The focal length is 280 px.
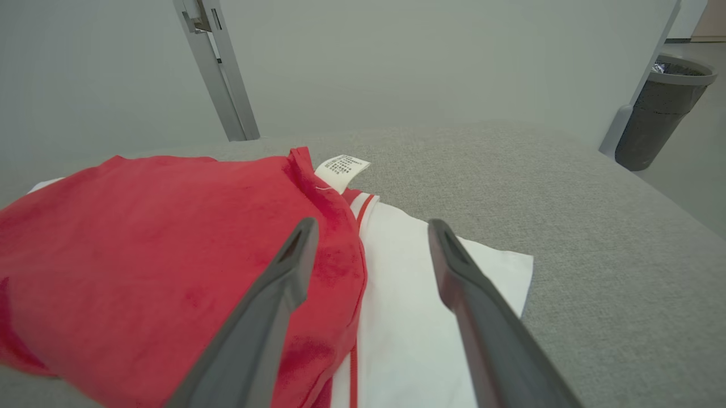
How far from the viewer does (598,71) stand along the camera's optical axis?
64.2cm

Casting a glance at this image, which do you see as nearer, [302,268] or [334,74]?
[302,268]

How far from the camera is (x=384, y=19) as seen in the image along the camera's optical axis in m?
0.538

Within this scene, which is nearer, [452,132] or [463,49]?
[452,132]

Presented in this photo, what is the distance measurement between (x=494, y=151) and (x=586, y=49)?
0.542 metres

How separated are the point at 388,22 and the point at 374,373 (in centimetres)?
59.4

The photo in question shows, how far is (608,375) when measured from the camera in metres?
0.136

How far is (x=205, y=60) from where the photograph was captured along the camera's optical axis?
1.819 ft

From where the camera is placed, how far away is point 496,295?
73 millimetres

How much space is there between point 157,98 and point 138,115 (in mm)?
65

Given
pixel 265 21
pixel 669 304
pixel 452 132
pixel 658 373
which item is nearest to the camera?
pixel 658 373

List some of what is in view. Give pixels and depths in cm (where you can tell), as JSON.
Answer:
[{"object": "dark bin", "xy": [657, 114], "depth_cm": 75.9}, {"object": "garment", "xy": [159, 261]}]

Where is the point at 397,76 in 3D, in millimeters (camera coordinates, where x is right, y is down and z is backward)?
(77, -272, -605)

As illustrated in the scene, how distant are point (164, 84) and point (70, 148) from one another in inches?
11.84

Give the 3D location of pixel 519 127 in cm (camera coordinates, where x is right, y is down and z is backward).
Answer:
(20.7, -9.8, -36.7)

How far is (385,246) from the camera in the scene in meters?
0.200

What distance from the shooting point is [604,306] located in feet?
0.538

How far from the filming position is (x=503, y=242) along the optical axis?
20.3 cm
